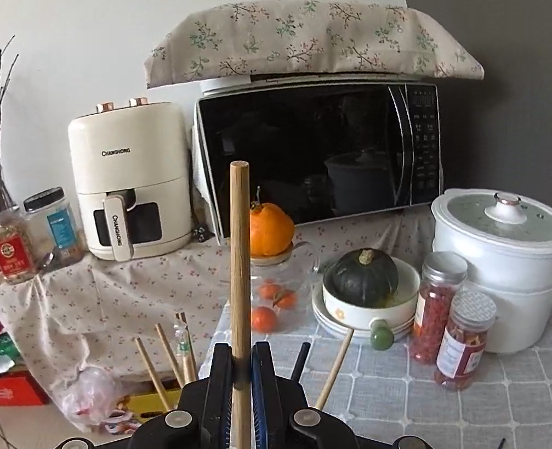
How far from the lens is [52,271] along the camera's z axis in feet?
1.822

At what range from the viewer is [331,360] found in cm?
42.9

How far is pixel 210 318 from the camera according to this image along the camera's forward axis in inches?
25.36

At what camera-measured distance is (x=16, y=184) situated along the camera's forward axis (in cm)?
70.4

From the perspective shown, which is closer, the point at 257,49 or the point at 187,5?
the point at 257,49

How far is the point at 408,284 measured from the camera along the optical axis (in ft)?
1.535

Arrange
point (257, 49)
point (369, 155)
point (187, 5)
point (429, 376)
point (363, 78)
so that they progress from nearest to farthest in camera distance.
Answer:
point (429, 376) < point (257, 49) < point (363, 78) < point (369, 155) < point (187, 5)

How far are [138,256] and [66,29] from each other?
0.622 m

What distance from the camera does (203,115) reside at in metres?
0.490

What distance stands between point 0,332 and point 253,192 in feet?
2.224

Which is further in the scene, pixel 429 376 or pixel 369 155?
pixel 369 155

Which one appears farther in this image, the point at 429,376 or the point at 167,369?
the point at 167,369

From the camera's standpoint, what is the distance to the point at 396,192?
2.013 feet

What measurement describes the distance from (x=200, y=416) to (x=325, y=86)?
1.739 feet

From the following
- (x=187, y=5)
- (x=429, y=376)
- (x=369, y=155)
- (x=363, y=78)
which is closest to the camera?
(x=429, y=376)

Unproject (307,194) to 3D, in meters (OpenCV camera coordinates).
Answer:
(0.055, -0.052, 0.581)

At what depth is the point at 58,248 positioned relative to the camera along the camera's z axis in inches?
22.36

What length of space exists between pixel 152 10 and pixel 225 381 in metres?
0.865

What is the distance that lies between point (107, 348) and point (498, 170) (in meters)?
0.918

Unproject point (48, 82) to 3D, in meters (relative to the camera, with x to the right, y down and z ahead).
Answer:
(-0.553, -0.382, 0.655)

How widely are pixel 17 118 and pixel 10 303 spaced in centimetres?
48.1

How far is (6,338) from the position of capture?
568 mm

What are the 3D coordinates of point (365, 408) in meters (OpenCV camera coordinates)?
(0.111, 0.212, 0.346)
